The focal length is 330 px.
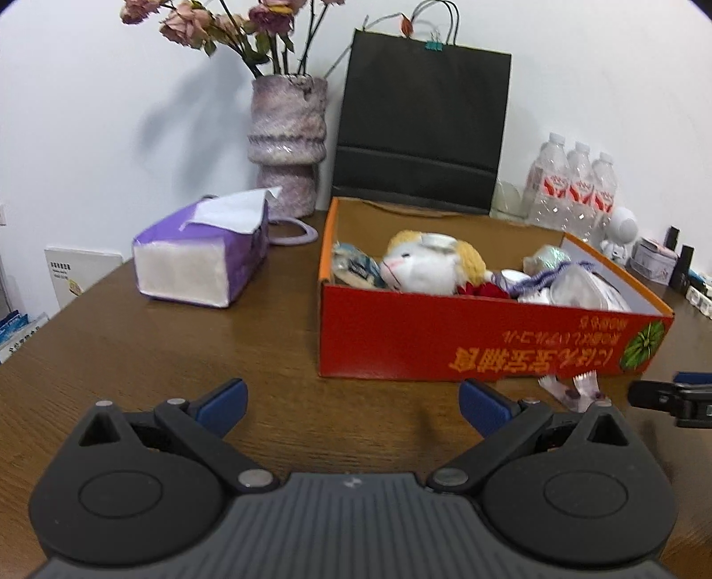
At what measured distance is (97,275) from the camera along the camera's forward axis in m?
0.757

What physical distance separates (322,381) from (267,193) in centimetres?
19.6

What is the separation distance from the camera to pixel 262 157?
1.549 ft

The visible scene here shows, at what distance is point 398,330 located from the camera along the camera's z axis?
0.194m

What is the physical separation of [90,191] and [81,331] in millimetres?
700

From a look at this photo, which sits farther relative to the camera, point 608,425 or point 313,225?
point 313,225

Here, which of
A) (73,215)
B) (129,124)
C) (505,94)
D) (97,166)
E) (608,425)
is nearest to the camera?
(608,425)

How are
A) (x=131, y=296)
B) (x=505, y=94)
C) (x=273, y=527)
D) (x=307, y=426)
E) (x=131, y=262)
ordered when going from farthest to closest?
(x=505, y=94) → (x=131, y=262) → (x=131, y=296) → (x=307, y=426) → (x=273, y=527)

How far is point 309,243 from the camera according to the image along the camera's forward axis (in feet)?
1.448

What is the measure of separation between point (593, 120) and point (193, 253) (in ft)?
2.402

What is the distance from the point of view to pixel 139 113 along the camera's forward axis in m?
0.551

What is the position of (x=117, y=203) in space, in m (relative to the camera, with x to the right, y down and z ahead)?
(-0.597, -0.243, 0.657)

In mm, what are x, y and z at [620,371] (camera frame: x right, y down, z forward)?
(246, 67, 231)

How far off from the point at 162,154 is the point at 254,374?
0.644 meters

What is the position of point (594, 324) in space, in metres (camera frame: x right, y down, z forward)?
(0.176, 0.018, 0.198)

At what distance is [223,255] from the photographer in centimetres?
25.5

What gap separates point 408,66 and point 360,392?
18.29 inches

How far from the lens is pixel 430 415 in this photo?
0.196 metres

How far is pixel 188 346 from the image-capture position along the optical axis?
230 mm

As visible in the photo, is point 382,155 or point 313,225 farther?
point 313,225

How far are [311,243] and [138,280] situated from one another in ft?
0.771

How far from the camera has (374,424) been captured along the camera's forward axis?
0.187 m

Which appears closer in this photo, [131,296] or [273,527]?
[273,527]
